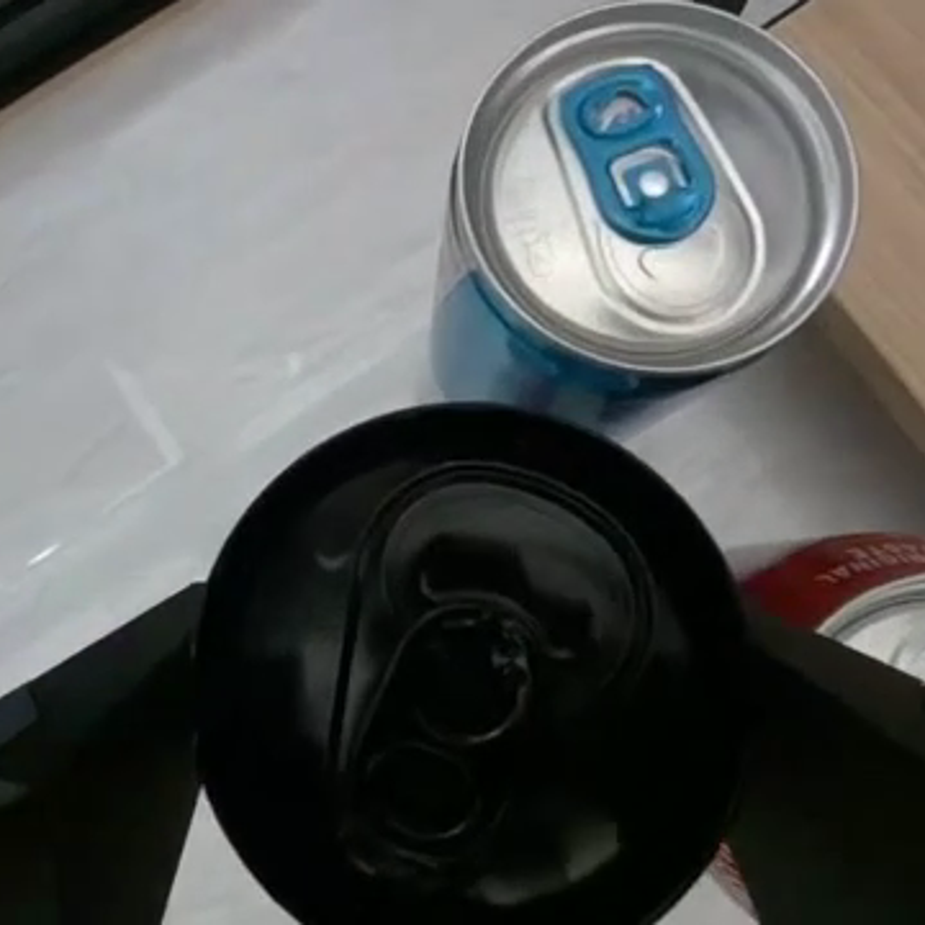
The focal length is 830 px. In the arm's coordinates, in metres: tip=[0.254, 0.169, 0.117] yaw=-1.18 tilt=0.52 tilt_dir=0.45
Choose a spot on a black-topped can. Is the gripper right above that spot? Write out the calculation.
Black-topped can: at (466, 674)
Where the gripper would land: (433, 616)
Gap right in the picture ≈ 0.002 m
Gap up in the picture ≈ -0.006 m
Picture right, in the arm's axes = (cos(yaw), sin(yaw)) = (cos(-1.18), sin(-1.18)) = (0.381, -0.925)
Picture up, in the arm's axes = (-sin(yaw), cos(yaw)) = (0.925, 0.381)
Move = gap right × picture right + gap up × picture up = 0.002 × (0.381, -0.925) + (-0.006) × (0.925, 0.381) = (-0.005, -0.004) m
New position = tip + move = (0.254, 0.169) + (-0.005, -0.004) = (0.249, 0.165) m
Length of the move = √((-0.005)² + (-0.004)²) = 0.006 m
Lined up (within 0.02 m)? 0.006 < 0.02, so yes
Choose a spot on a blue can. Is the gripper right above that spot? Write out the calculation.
Blue can: at (653, 191)
Where the gripper would land: (433, 616)
Gap right in the picture ≈ 0.029 m
Gap up in the picture ≈ 0.054 m
Picture right, in the arm's axes = (cos(yaw), sin(yaw)) = (cos(-1.18), sin(-1.18)) = (0.381, -0.925)
Picture up, in the arm's axes = (-sin(yaw), cos(yaw)) = (0.925, 0.381)
Move = gap right × picture right + gap up × picture up = 0.029 × (0.381, -0.925) + 0.054 × (0.925, 0.381) = (0.061, -0.006) m
New position = tip + move = (0.254, 0.169) + (0.061, -0.006) = (0.315, 0.163) m
Length of the move = √(0.061² + (-0.006)²) = 0.061 m
Lined up (within 0.02 m)? 0.061 ≥ 0.02, so no
